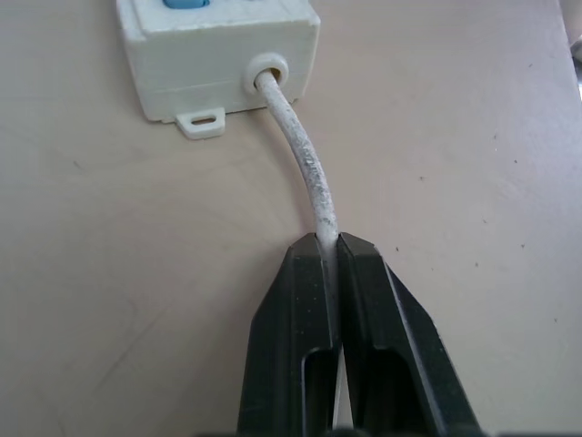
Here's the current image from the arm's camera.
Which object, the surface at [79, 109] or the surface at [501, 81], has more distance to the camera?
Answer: surface at [501, 81]
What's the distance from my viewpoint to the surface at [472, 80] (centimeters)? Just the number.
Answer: 17.2
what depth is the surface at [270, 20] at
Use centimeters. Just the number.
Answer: 10.2
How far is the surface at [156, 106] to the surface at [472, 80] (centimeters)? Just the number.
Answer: 14.6
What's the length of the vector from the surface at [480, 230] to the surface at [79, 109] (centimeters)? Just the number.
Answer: 14.7
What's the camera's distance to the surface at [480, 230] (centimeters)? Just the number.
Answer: 12.9
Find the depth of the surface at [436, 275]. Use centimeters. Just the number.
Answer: 11.7
